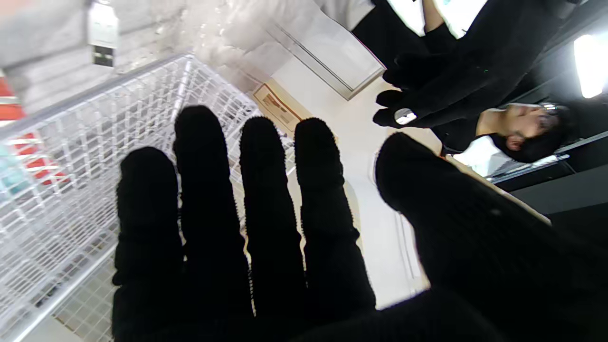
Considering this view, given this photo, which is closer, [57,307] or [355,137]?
[57,307]

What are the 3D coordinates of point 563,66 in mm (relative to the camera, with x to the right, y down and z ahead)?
(2724, -1083, 2563)

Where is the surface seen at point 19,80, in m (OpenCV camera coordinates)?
(-0.156, -0.053, 0.145)

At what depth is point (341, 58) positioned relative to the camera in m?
0.81

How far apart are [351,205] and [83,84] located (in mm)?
575

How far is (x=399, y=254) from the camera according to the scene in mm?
640

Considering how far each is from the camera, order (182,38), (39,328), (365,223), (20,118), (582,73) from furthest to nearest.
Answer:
1. (582,73)
2. (365,223)
3. (39,328)
4. (182,38)
5. (20,118)

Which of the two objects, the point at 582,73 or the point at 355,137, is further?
the point at 582,73

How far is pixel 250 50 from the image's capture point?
1.450 ft

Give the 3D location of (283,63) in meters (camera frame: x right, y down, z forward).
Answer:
(-0.030, -0.323, 0.764)

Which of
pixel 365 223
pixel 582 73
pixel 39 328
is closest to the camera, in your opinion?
pixel 39 328

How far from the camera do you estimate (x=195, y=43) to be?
11.02 inches

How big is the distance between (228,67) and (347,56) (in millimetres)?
525

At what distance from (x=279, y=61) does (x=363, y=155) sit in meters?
0.37

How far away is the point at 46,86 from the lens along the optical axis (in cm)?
16.2

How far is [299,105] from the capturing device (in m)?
0.80

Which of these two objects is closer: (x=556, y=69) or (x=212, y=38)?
(x=212, y=38)

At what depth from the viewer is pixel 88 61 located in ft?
0.58

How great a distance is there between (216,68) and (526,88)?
3651 mm

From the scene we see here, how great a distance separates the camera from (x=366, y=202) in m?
0.67

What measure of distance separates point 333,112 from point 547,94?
3.22 m

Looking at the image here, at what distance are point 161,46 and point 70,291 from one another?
39.6cm

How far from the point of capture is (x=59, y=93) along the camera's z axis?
0.568ft
